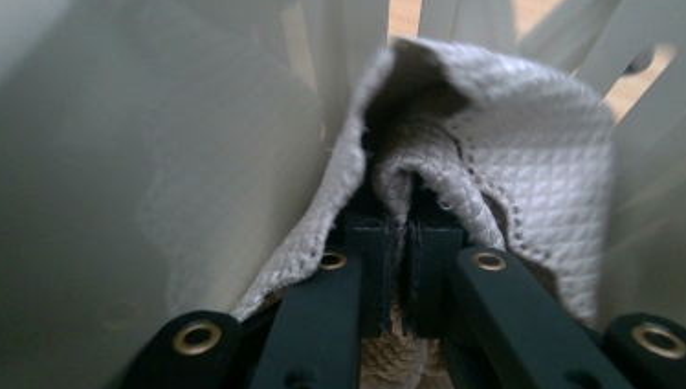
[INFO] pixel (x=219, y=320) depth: 6.3 centimeters
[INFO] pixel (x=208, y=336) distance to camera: 6.2 centimeters
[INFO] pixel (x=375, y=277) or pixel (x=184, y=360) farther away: pixel (x=375, y=277)
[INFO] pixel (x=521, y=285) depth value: 6.6 centimeters
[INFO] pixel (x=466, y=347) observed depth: 7.2 centimeters
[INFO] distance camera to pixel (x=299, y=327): 5.9 centimeters
